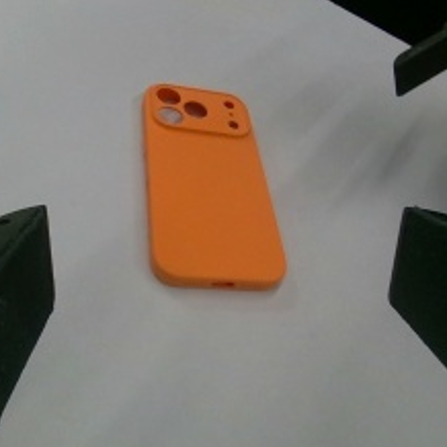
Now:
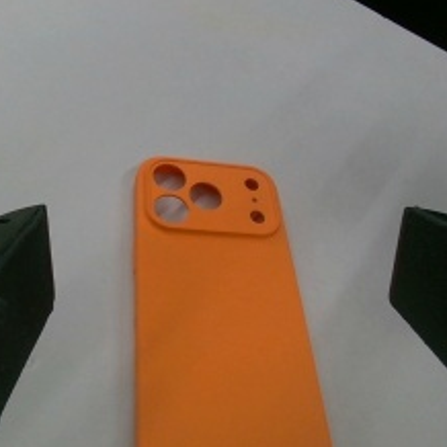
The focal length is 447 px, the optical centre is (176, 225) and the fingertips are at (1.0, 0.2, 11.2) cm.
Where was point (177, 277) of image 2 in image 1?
[177, 157]
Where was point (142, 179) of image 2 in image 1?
[149, 96]
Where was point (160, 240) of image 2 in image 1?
[164, 134]
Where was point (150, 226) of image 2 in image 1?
[156, 125]
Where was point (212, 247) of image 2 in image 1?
[201, 140]
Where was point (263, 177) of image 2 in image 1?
[237, 101]
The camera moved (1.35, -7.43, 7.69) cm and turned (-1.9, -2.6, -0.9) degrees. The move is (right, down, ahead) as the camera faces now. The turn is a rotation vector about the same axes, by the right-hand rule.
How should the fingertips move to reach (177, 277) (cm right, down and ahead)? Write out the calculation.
Same point in image 1: (177, 157)
Lens distortion: small
Corrected for the turn = (177, 157) rotated by (1.9, 2.6, 0.9) degrees = (199, 142)
Parallax in y = 142 - 277 = -135 px
Pixels from centre = 142 - 225 = -83 px
Depth = (focal length × move down - pixels from centre × move ahead) / parallax = (447 × (-7.43) - (-83) × 7.69) / (-135) = (-3321.21 - (-638.27)) / (-135) = -2682.94 / (-135) = 19.9 cm
Right of the camera = (x - centre x) × depth / focal length = (177 - 176) × 19.9 / 447 = 0.0 cm
Down from the camera = (y - centre y) × depth / focal length = (277 - 225) × 19.9 / 447 = 2.3 cm
Offset = (right, down, depth) - fingertips = (0.0, 2.3, 19.9) - (1.0, 0.2, 11.2) = (-1.0, 2.1, 8.7) cm
Would the fingertips close on that exact spot? no
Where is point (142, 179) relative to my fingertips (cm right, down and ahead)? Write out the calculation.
Same point in image 1: (149, 96)
Lens distortion: small
Corrected for the turn = (149, 96) rotated by (1.9, 2.6, 0.9) degrees = (171, 80)
Parallax in y = 80 - 179 = -99 px
Pixels from centre = 80 - 225 = -145 px
Depth = (focal length × move down - pixels from centre × move ahead) / parallax = (447 × (-7.43) - (-145) × 7.69) / (-99) = (-3321.21 - (-1115.05)) / (-99) = -2206.16 / (-99) = 22.3 cm
Right of the camera = (x - centre x) × depth / focal length = (142 - 176) × 22.3 / 447 = -1.7 cm
Down from the camera = (y - centre y) × depth / focal length = (179 - 225) × 22.3 / 447 = -2.3 cm
Offset = (right, down, depth) - fingertips = (-1.7, -2.3, 22.3) - (1.0, 0.2, 11.2) = (-2.7, -2.5, 11.1) cm
Would the fingertips close on that exact spot? no
